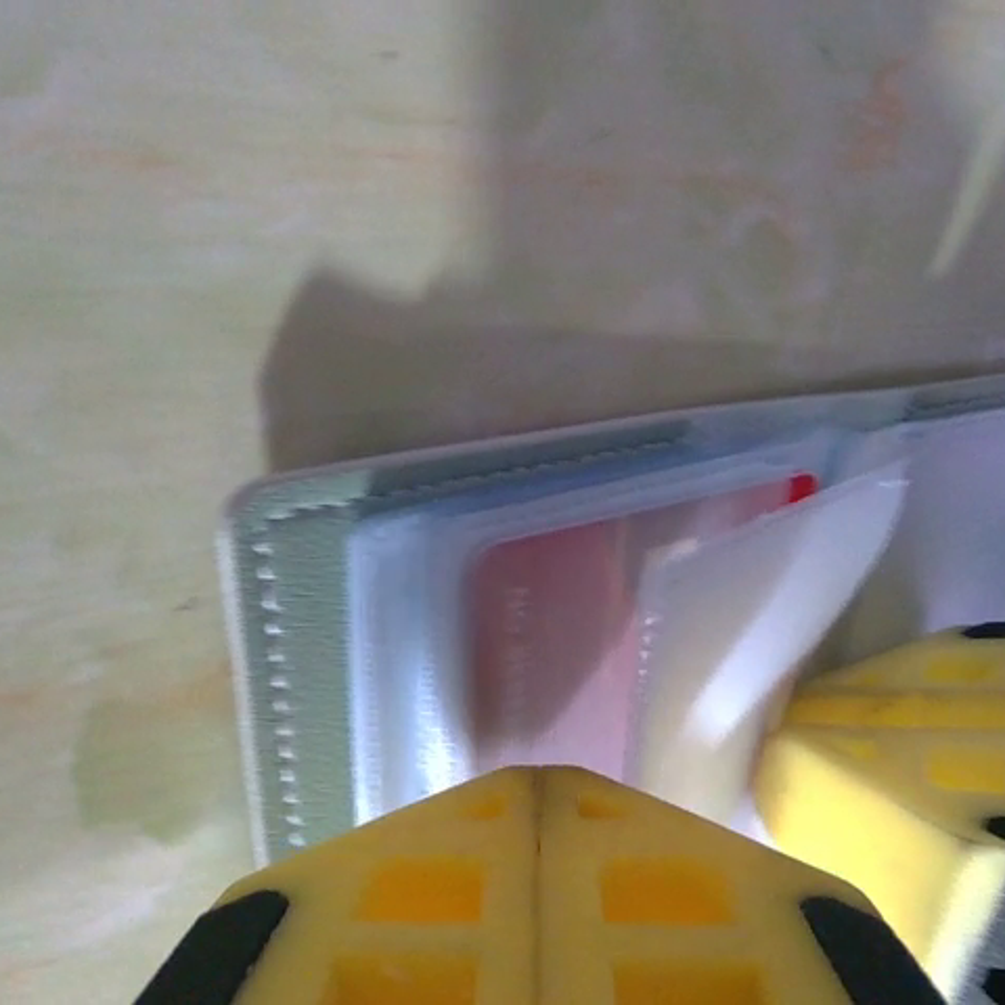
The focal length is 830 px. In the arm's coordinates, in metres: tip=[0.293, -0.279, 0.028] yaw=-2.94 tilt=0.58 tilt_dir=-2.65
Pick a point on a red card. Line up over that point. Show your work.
Red card: at (551, 629)
Spot straight below the gripper: (519, 738)
Error right in the picture ≈ 0.004 m
Error up in the picture ≈ 0.014 m
Picture right, in the arm's axes = (cos(yaw), sin(yaw)) = (cos(-2.94), sin(-2.94)) = (-0.980, -0.200)
Picture up, in the arm's axes = (-sin(yaw), cos(yaw)) = (0.200, -0.980)
Move = error right * picture right + error up * picture up = 0.004 * (-0.980, -0.200) + 0.014 * (0.200, -0.980) = (-0.001, -0.015) m
Target = tip + move = (0.293, -0.279) + (-0.001, -0.015) = (0.292, -0.294) m
Distance to move = sqrt((-0.001)^2 + (-0.015)^2) = 0.015 m
Lined up to begin with (within 0.02 m)? 0.015 < 0.02, so yes
